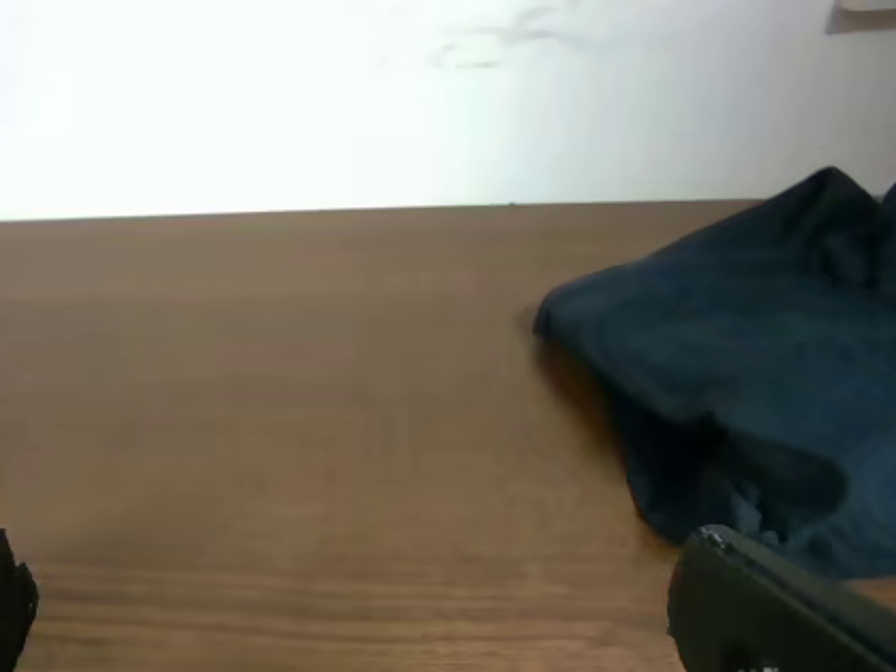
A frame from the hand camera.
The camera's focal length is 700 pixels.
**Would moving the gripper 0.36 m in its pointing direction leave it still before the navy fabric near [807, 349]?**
No

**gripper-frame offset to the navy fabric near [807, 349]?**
Right by 0.200 m, down by 0.041 m, forward by 0.210 m

